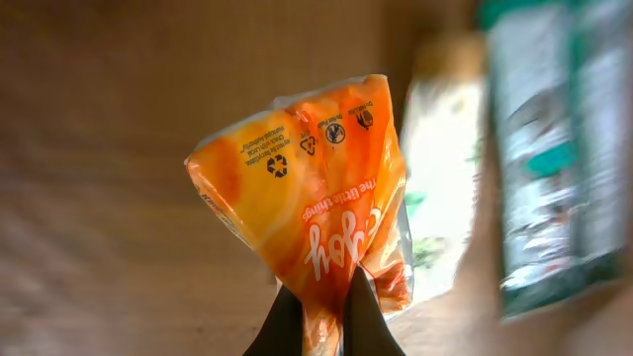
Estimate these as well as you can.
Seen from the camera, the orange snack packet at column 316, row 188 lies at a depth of 8 cm.
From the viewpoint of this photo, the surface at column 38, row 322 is 22 cm away.
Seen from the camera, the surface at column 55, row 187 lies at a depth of 21 cm.
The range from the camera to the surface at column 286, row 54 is 23 cm.
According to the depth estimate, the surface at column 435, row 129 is 24 cm from the camera.
